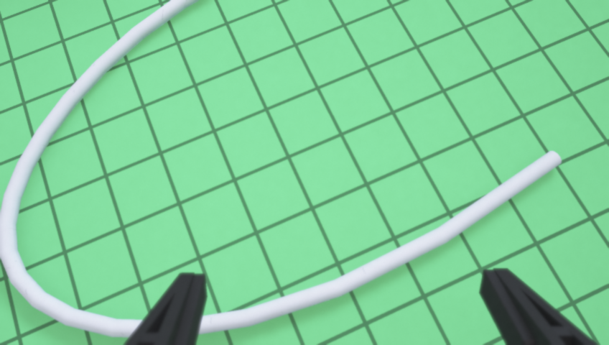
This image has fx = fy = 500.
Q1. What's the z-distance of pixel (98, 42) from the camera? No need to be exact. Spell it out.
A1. Seventeen centimetres

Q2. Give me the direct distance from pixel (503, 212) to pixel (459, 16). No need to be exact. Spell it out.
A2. Seven centimetres

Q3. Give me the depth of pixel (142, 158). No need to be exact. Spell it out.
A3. Sixteen centimetres

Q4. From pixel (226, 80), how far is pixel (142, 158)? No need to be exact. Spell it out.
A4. Four centimetres

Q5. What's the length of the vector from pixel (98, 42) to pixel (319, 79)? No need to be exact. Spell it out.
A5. Eight centimetres

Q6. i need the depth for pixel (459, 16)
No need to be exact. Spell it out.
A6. Seventeen centimetres

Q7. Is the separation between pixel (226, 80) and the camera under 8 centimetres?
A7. No

